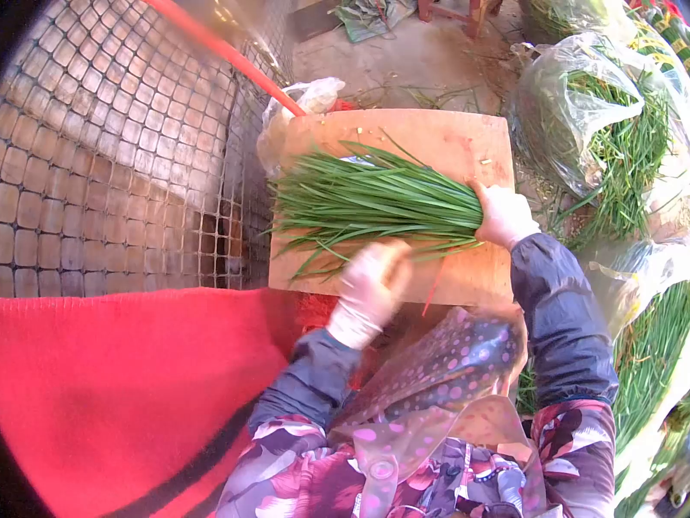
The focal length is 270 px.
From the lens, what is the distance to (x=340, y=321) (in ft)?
1.051

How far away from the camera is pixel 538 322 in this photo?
0.229 m

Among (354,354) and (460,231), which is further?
(460,231)

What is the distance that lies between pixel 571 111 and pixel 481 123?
18.7 centimetres

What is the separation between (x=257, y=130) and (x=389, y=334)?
0.654 m

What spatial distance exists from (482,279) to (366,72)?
78.9 cm

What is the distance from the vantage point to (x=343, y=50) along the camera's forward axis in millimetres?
778

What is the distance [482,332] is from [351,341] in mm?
172

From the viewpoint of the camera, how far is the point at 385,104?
2.426 feet

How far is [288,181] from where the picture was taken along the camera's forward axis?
485mm

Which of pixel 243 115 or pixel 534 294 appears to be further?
pixel 243 115

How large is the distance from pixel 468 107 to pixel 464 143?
394 mm

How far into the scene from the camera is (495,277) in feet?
1.299

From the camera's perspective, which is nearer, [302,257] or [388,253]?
[388,253]

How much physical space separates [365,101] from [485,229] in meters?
0.645

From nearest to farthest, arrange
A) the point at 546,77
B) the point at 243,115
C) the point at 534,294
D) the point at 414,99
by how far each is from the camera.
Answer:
the point at 534,294 → the point at 546,77 → the point at 243,115 → the point at 414,99

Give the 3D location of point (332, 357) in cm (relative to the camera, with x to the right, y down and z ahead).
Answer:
(-1.6, 11.7, 30.2)

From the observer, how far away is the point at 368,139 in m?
0.460

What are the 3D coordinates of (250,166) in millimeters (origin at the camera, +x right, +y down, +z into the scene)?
(-240, -228, 606)

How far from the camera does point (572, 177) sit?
0.402m

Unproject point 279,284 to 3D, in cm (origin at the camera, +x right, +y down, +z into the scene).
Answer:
(-12.6, 4.8, 49.4)

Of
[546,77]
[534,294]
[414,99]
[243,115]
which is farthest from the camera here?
[414,99]

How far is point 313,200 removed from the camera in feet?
1.512
